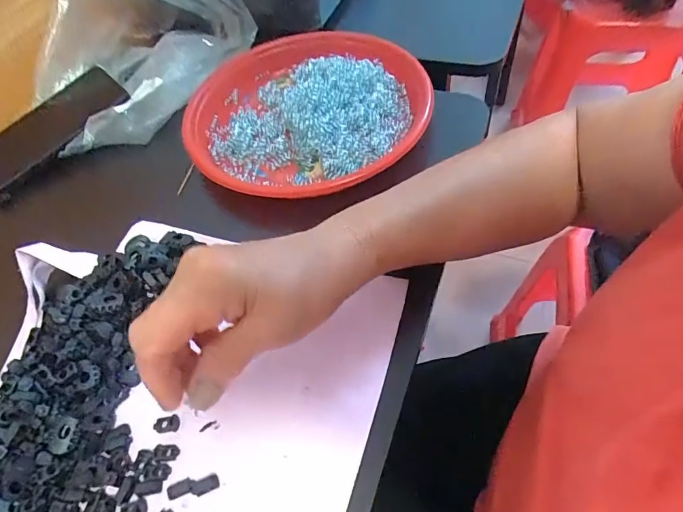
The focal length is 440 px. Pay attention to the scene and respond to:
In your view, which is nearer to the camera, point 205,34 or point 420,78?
point 420,78

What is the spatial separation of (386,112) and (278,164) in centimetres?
11.6

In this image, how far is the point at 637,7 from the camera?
95.7cm

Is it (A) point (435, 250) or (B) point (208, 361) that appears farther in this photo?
(A) point (435, 250)

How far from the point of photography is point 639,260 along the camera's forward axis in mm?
270

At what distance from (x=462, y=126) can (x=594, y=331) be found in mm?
297

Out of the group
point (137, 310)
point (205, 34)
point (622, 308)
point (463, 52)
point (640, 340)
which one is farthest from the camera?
point (463, 52)

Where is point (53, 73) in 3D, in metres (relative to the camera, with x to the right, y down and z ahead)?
(-0.311, -0.197, 0.472)

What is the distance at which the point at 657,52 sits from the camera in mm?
1104

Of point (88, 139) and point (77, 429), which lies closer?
point (77, 429)

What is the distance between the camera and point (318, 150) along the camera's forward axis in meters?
0.402

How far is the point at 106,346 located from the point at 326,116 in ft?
0.870

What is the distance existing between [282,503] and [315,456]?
3.1 cm

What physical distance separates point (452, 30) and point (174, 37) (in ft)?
1.708

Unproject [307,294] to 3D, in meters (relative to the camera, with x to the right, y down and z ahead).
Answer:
(-0.017, 0.020, 0.225)

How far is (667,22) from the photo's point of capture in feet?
3.155

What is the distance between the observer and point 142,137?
45.5 centimetres

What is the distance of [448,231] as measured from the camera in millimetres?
293

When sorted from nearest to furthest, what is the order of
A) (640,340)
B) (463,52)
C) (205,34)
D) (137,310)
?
(640,340) → (137,310) → (205,34) → (463,52)

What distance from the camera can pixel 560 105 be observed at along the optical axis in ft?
4.378

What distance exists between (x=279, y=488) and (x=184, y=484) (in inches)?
2.21

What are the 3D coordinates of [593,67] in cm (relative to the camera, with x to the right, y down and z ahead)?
(71.3, -53.4, 123.8)

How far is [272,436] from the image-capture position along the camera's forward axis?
27.4 centimetres
